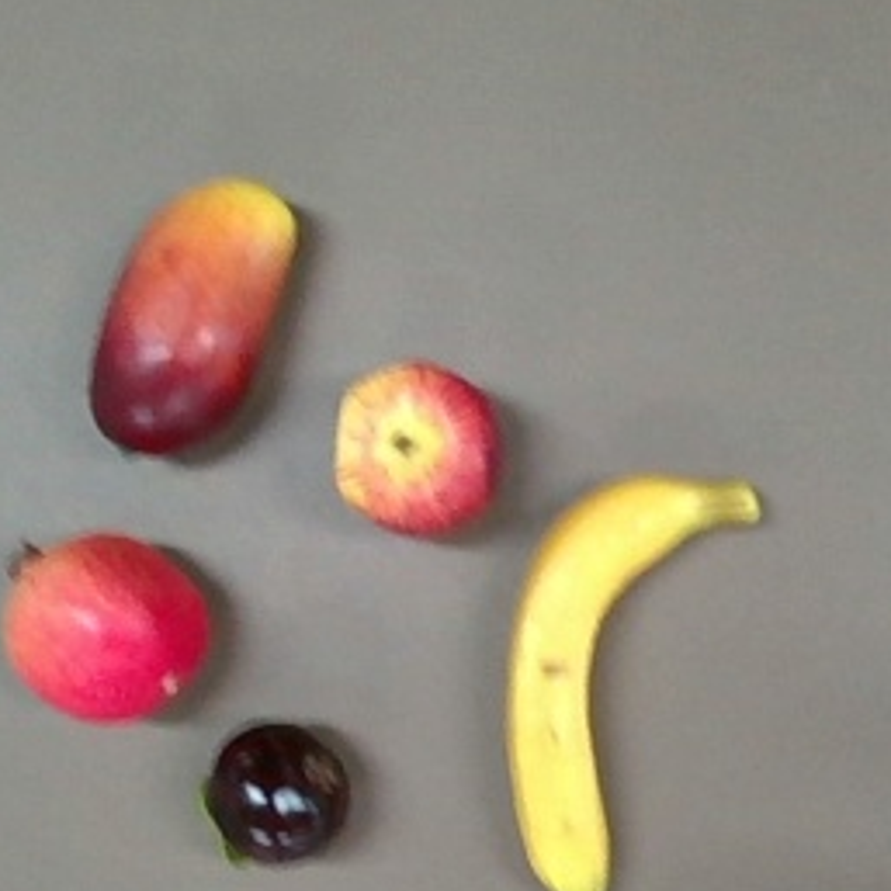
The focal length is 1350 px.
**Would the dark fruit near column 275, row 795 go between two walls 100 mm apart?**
Yes.

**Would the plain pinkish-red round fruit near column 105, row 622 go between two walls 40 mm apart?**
No.

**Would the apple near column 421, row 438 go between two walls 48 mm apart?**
No.

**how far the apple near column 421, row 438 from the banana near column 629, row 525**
About 92 mm.

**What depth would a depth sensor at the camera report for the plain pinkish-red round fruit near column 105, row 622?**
About 530 mm.

